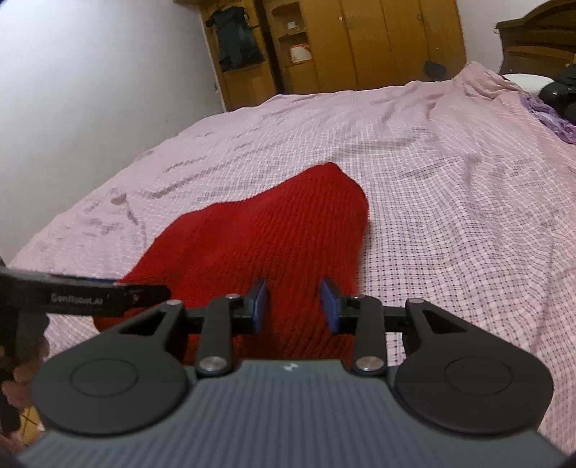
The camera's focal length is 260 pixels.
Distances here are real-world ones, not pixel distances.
Straight-line distance, point (313, 95) to point (156, 294): 1.46 m.
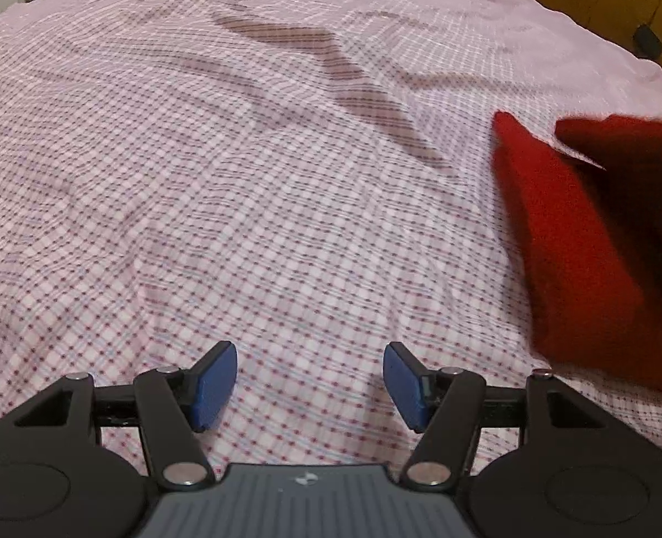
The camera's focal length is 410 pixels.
Straight-line distance, point (581, 326) to point (364, 264): 0.13 m.
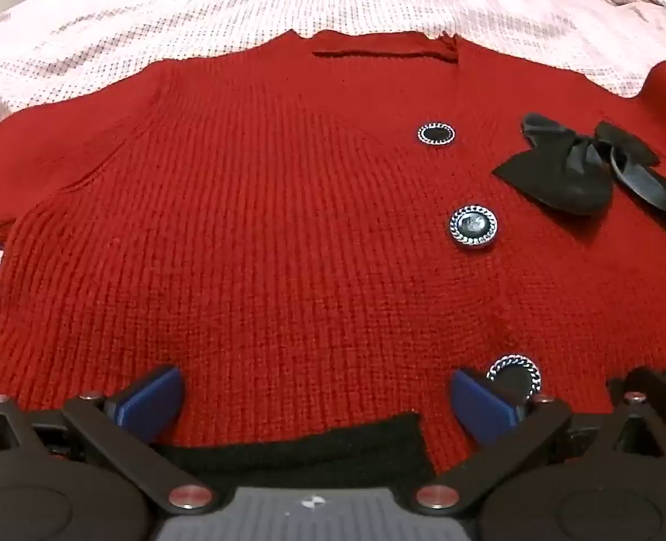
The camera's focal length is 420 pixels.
Straight-line distance, point (248, 452) to point (433, 369): 0.07 m.
